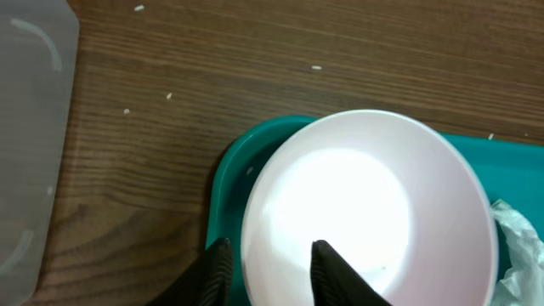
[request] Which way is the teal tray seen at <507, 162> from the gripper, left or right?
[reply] right
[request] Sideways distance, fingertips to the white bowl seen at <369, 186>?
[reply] 2.3 inches right
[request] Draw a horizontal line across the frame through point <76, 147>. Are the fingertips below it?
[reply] yes
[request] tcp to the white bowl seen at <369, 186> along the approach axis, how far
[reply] ~2.7 inches
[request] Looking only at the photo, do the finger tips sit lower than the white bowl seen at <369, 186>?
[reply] yes
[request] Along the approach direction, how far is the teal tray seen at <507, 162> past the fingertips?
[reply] ~3.9 inches
